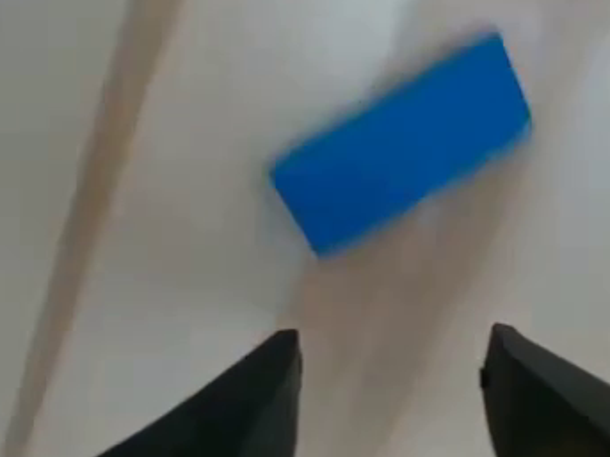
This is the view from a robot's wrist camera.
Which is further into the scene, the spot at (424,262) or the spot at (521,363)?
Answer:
The spot at (424,262).
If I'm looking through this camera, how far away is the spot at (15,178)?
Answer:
100 mm.
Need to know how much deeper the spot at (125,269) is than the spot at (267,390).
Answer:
33 mm.
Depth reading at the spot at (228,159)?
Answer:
104 mm.
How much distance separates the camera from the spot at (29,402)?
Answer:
115 mm.
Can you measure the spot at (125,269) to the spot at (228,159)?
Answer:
28 mm.
